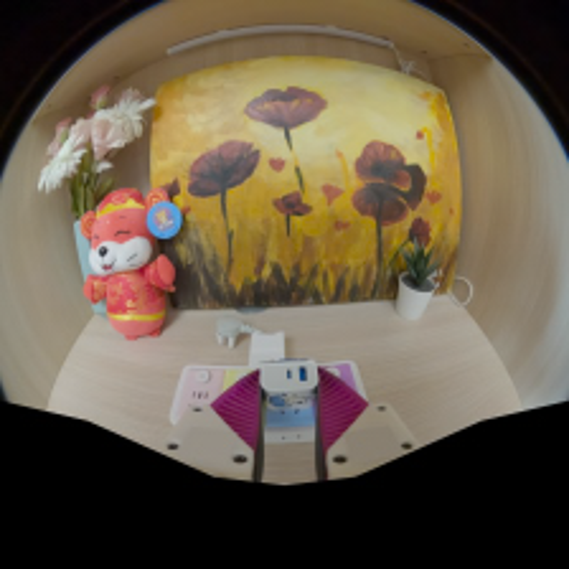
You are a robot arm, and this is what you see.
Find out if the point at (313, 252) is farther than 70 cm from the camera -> No
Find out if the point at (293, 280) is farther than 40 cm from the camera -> No
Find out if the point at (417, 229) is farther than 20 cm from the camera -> Yes
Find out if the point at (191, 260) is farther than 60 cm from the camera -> No
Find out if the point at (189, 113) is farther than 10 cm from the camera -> Yes
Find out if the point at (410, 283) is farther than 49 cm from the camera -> No
